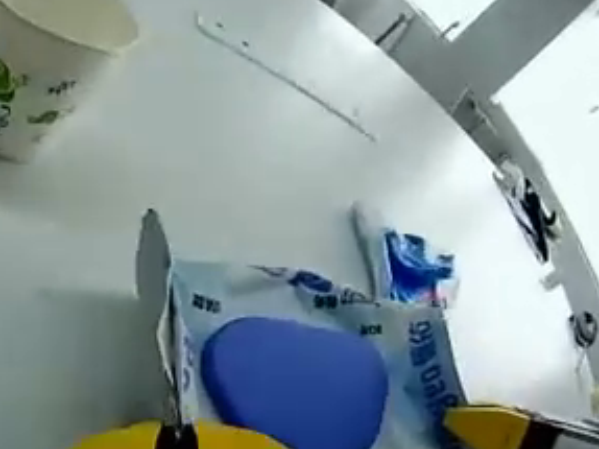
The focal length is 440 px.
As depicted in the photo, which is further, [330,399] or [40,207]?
[330,399]

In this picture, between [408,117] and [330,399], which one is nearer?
[330,399]

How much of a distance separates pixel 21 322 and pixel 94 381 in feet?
0.126

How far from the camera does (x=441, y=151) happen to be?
0.904 meters

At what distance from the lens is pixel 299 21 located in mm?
706

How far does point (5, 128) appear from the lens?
6.25 inches

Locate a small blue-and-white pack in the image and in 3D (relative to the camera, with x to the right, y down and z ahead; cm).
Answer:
[412, 264], at (10.4, 3.5, 39.1)

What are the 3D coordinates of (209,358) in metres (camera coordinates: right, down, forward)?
(-0.036, 0.057, 0.178)

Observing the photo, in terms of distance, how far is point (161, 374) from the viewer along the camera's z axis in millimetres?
180

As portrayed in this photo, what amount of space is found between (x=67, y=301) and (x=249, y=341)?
0.083 m

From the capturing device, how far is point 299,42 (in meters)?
0.618

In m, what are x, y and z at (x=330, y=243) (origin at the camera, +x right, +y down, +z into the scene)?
(0.025, 0.015, 0.348)

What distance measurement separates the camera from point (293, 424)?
18.2 cm

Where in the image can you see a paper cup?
(36, 57)

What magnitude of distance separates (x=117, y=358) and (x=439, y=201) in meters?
0.588

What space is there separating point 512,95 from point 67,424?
3.102 metres

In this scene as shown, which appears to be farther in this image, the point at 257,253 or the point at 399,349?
the point at 257,253

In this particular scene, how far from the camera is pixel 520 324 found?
70.4 cm

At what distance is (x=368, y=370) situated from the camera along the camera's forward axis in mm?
229
